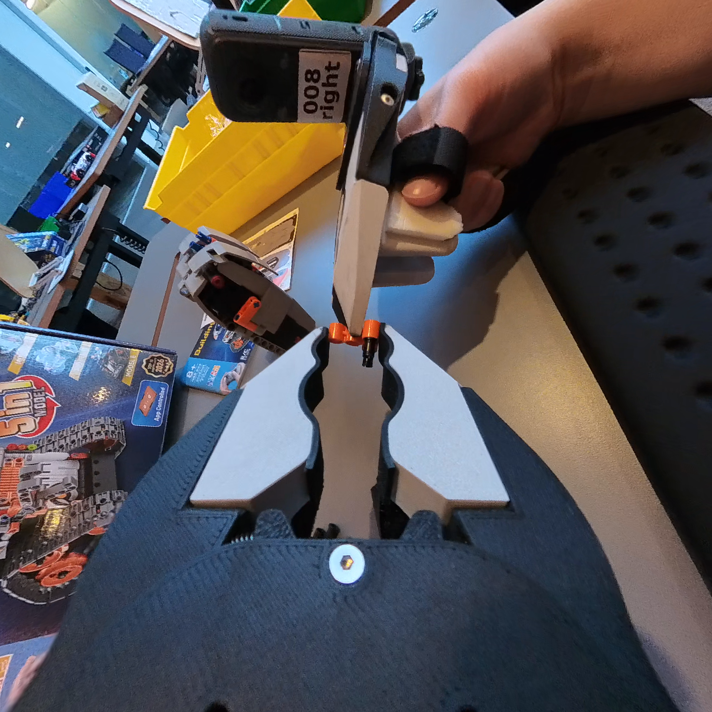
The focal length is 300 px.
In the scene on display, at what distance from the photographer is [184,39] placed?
0.841 metres

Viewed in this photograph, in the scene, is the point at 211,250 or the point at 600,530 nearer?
the point at 600,530

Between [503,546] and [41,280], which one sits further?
[41,280]

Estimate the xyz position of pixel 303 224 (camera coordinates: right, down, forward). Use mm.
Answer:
(-65, -164, 371)

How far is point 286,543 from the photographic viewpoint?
0.053 meters

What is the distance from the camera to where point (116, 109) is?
87.94 inches

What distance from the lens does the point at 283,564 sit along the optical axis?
50 millimetres

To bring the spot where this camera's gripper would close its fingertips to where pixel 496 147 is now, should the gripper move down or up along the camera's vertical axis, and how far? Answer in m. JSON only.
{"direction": "up", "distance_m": 0.106}

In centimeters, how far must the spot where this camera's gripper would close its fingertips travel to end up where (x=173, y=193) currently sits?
40.3

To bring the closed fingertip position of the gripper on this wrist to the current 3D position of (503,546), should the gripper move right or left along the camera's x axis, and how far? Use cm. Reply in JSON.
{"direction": "right", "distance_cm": 2.8}

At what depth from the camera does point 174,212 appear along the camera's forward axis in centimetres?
42.6

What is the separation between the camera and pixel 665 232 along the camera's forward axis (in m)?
0.147

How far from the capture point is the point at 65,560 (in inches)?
9.39

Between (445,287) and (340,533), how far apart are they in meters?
0.191

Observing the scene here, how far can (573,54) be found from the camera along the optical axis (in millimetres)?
157

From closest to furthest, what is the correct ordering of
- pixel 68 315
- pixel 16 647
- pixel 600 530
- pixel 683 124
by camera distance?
pixel 600 530
pixel 683 124
pixel 16 647
pixel 68 315

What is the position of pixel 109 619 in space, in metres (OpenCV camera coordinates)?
(-0.039, 0.042, 0.047)

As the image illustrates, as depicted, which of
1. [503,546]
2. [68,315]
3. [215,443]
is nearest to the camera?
[503,546]

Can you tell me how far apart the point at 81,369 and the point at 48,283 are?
180.6cm

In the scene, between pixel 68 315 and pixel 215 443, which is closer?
pixel 215 443

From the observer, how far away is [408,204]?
0.140m

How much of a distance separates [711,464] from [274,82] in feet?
0.893

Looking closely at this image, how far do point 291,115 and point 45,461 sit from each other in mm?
342

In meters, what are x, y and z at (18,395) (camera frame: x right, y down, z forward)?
(-0.306, 0.035, 0.271)

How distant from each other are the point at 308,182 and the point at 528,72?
30.7 cm

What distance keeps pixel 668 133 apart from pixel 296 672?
27.1cm

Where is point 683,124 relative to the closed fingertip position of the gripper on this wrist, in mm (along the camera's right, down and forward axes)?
(177, -110, 8)
